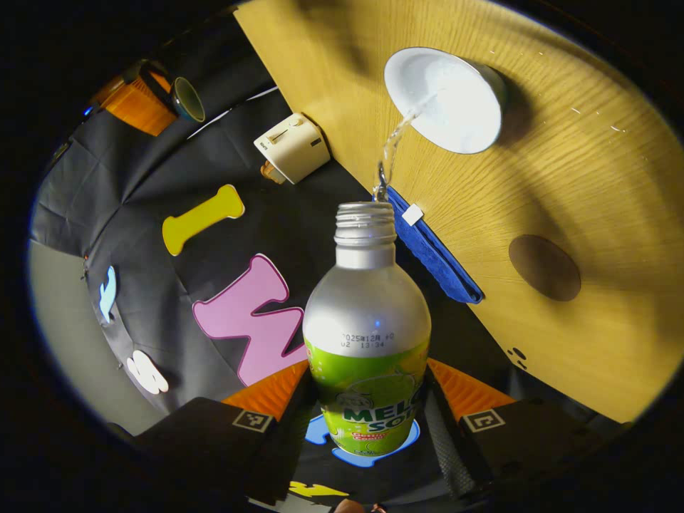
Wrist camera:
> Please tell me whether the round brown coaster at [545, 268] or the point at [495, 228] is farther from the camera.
The farther one is the point at [495, 228].
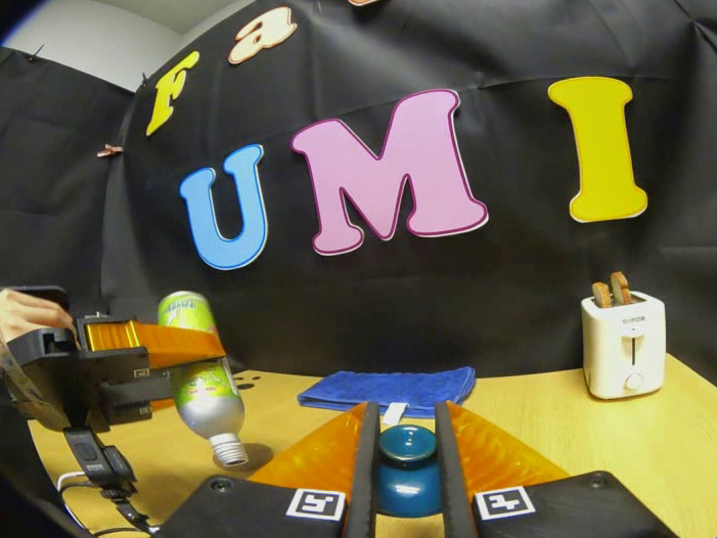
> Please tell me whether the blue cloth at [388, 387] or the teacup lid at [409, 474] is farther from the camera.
The farther one is the blue cloth.
